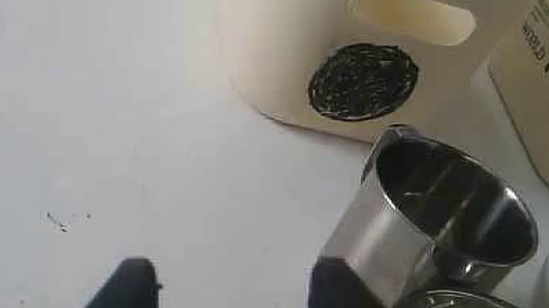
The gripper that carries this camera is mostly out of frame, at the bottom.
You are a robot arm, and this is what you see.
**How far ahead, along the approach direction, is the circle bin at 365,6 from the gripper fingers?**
About 31 centimetres along the axis.

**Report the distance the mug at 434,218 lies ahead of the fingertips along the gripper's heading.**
That'd be 22 centimetres.

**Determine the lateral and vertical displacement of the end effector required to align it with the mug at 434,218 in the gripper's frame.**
Go 11 centimetres right and 10 centimetres down.

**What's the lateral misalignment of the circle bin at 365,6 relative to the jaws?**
Probably 8 centimetres right.

